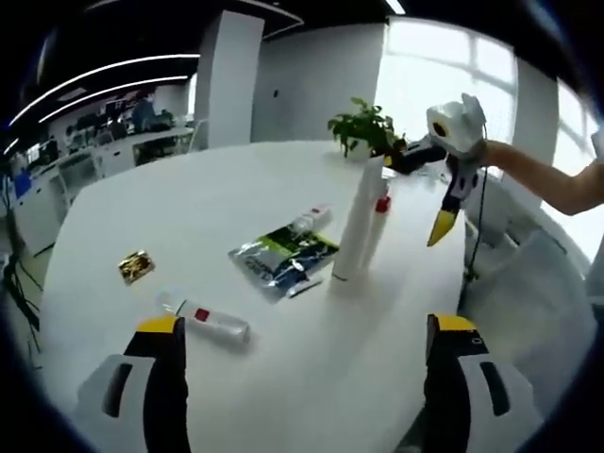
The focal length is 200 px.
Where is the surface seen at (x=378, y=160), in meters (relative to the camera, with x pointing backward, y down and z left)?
(-0.186, -0.067, -0.074)

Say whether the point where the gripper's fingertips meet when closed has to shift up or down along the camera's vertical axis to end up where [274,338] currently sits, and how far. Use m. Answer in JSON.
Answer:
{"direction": "down", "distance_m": 0.078}

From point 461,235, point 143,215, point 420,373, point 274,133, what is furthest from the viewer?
point 274,133

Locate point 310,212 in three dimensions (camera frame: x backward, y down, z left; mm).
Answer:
(-400, -27, -9)

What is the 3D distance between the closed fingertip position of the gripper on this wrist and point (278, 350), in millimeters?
112

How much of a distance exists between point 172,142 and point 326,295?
340.8 centimetres

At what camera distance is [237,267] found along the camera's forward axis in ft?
0.947

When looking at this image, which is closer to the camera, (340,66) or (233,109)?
(340,66)

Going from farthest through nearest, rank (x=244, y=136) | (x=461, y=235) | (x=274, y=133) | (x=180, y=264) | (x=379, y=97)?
(x=274, y=133) → (x=244, y=136) → (x=379, y=97) → (x=461, y=235) → (x=180, y=264)

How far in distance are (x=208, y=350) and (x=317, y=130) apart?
295.4 centimetres

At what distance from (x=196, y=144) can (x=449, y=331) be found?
3.203 meters

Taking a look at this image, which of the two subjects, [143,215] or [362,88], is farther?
[362,88]

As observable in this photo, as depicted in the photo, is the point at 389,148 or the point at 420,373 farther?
the point at 389,148

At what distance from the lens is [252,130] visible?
3432mm

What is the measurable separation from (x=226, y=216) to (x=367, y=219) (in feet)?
1.015

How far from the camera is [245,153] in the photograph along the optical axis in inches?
35.72

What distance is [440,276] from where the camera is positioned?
12.37 inches

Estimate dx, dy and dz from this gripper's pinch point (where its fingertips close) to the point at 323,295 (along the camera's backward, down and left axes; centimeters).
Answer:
(-14.1, 4.6, -2.7)

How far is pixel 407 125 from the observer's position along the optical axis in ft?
6.321

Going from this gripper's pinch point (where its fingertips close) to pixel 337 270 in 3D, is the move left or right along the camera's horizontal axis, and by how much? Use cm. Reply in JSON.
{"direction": "right", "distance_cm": 4.3}

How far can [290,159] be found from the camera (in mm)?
858

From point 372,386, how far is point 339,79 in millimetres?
2975

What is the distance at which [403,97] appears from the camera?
5.912 feet

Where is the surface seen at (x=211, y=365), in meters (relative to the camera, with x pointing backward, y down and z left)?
(-0.158, 0.149, 0.100)

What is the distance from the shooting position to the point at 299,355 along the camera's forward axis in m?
0.188

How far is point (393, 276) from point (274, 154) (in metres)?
0.813

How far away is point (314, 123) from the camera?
8.711ft
